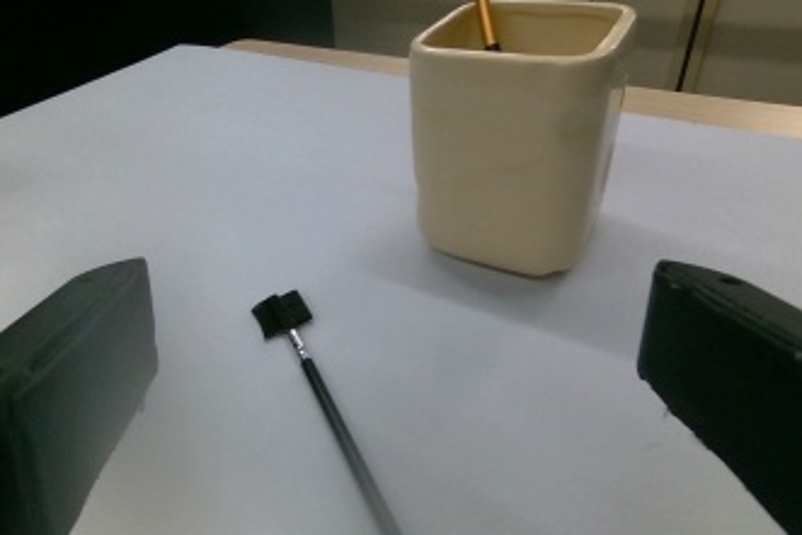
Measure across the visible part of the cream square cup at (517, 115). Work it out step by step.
Physical size ≈ 13.2 cm
Edges: (511, 269), (523, 0)
Size in the image = √((523 − 511)² + (269 − 0)²) = 269 px
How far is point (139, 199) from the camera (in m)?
0.369
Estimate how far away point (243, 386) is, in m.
0.227
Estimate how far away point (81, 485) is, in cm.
7.0
